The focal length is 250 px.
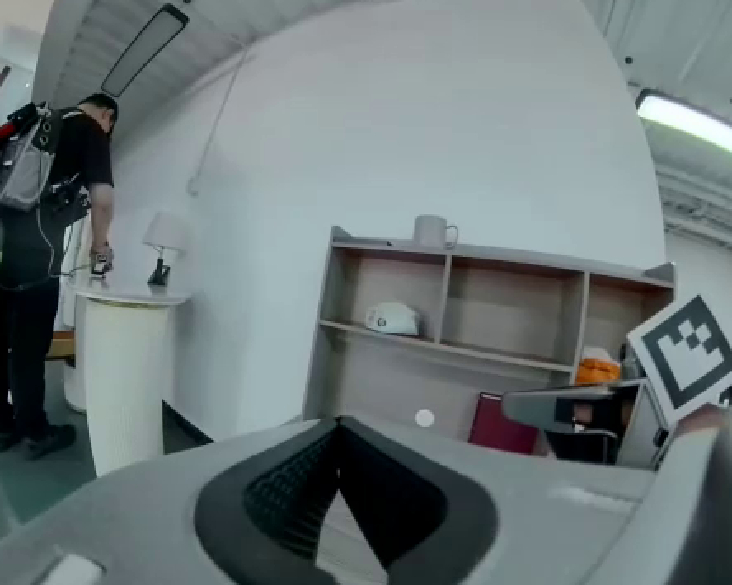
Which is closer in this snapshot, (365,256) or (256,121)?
(365,256)

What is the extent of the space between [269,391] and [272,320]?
0.27 metres

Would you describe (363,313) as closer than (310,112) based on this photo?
Yes

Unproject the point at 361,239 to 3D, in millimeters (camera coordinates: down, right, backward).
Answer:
(-139, -10, -645)

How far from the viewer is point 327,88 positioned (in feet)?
3.07

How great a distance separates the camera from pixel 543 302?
588 millimetres

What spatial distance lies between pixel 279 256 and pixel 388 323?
1.725 feet

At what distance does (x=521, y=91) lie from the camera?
2.131 feet

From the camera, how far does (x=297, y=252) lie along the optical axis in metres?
0.87

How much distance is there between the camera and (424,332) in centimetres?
68.7

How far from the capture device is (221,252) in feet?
3.36

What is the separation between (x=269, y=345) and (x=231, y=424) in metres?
0.43

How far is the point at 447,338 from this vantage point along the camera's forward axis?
66.5cm

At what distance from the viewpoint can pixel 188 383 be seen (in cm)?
102.9

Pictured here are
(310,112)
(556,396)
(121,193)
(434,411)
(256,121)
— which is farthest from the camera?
(121,193)

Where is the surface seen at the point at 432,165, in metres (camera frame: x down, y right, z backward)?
(-0.401, 0.215, -0.734)

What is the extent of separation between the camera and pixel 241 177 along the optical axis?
104.6cm

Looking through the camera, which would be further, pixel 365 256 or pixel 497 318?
pixel 365 256

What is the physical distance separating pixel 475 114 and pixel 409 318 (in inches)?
27.95

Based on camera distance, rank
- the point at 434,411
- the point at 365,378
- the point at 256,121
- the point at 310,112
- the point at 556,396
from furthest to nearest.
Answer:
the point at 256,121
the point at 310,112
the point at 365,378
the point at 434,411
the point at 556,396

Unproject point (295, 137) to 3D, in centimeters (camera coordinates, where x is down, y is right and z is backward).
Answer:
(-67.4, -29.3, -95.2)

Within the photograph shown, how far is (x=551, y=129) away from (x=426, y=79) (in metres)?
0.48

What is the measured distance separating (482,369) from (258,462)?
2.223 feet
